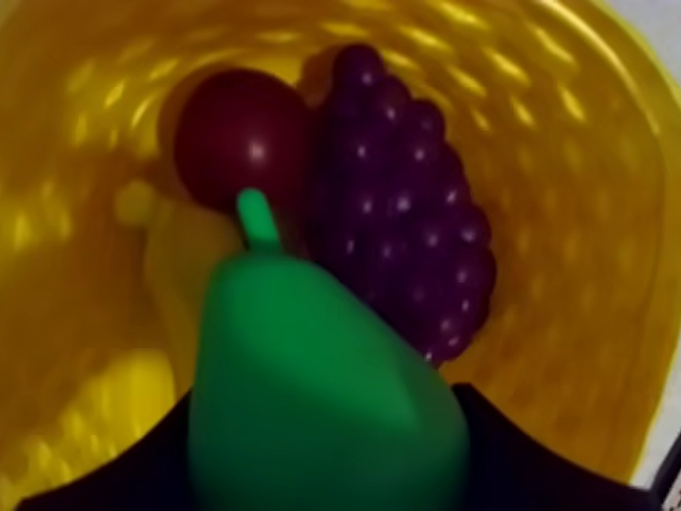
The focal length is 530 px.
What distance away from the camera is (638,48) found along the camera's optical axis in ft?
0.418

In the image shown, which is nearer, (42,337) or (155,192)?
(42,337)

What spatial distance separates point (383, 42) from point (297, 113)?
39mm

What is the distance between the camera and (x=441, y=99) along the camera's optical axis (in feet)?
0.600

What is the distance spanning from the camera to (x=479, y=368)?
0.205 m

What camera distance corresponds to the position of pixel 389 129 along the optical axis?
169 mm

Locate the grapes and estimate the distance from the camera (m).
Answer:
[397,231], 0.174 m

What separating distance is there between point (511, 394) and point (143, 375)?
13.7cm

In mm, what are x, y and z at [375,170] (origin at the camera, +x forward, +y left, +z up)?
(169, -11, 28)

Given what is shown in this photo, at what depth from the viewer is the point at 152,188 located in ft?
0.556

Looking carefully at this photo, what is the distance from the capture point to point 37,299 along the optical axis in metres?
0.133

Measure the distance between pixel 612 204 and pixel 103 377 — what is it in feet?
0.587

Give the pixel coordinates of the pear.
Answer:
[325, 396]

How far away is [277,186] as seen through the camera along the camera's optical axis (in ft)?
0.550

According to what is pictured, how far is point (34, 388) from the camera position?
0.132m

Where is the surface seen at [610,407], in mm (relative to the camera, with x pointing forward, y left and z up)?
(151, -89, -49)

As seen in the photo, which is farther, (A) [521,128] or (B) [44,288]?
(A) [521,128]

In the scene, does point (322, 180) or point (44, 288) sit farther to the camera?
point (322, 180)

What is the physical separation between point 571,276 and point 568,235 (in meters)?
0.014
